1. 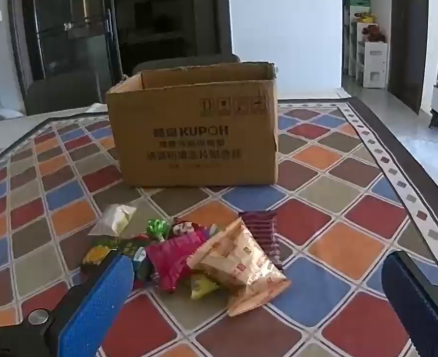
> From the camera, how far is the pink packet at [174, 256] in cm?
28.0 centimeters.
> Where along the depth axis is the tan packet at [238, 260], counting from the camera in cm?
25.9 centimeters.
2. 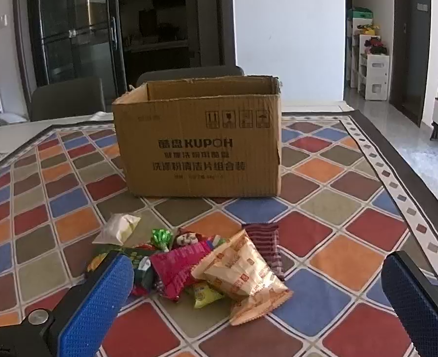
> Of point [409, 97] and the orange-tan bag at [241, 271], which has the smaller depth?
The orange-tan bag at [241, 271].
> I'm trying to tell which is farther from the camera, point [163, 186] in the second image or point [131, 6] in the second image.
Point [131, 6] in the second image.
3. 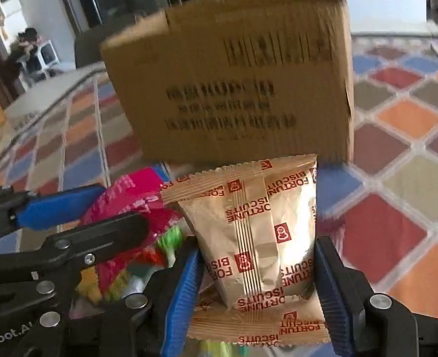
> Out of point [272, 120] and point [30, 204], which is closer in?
Point [30, 204].
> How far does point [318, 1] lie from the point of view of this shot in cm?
28.5 centimeters.
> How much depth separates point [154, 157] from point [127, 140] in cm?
7.8 centimeters.
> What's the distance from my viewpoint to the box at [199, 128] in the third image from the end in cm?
39.0 centimeters.
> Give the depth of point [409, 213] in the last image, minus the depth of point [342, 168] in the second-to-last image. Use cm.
-27.7 centimeters.
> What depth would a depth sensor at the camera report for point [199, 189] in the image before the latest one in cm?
43.8 centimeters.
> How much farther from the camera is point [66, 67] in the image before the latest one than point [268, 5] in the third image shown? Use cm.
151.7 centimeters.
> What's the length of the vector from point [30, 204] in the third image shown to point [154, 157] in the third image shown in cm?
21.1 centimeters.
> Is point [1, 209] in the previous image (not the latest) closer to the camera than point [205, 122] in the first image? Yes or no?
No.
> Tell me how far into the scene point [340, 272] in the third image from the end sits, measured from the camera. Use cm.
27.6 centimeters.
